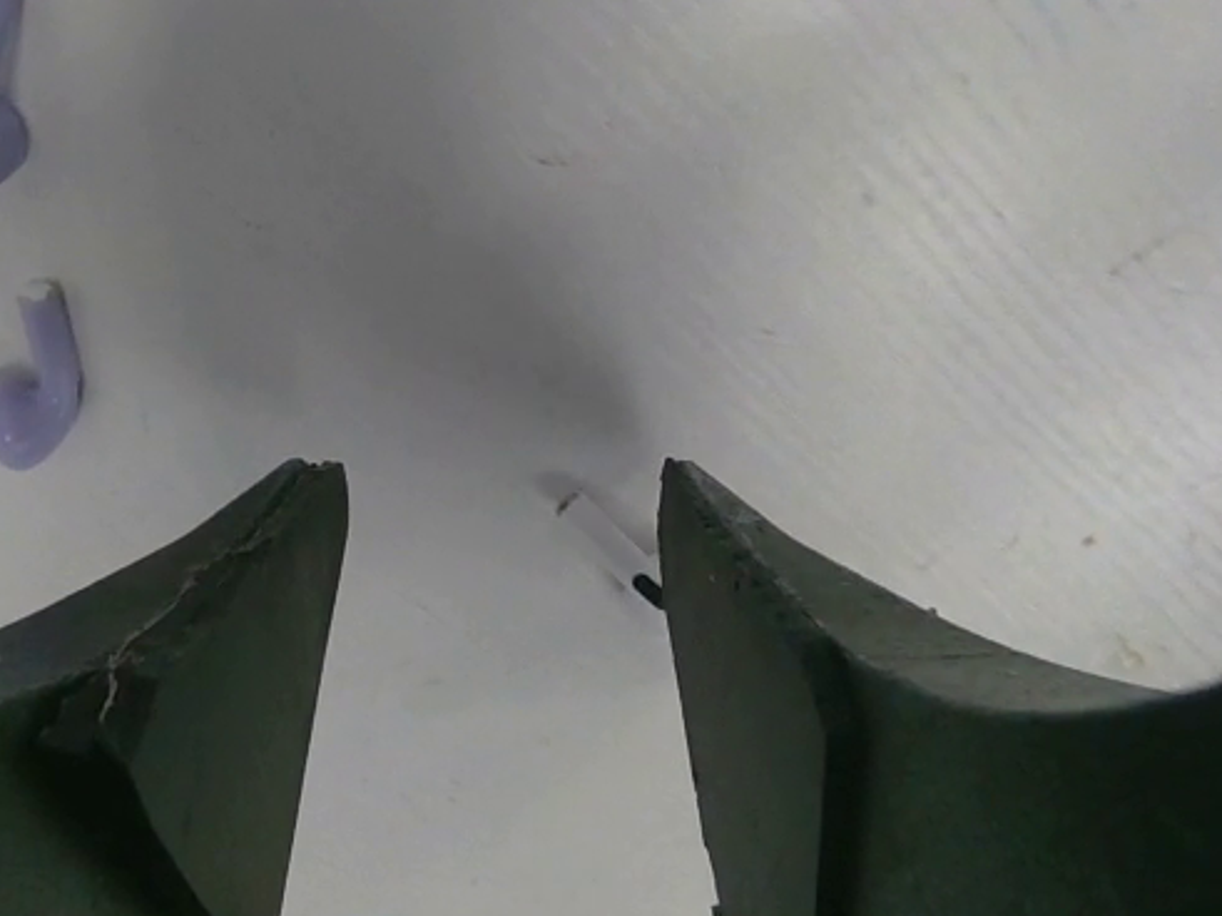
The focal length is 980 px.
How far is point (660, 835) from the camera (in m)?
0.205
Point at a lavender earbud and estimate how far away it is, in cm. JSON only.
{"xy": [26, 406], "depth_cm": 16.2}
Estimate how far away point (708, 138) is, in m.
0.136
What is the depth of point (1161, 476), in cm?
15.3
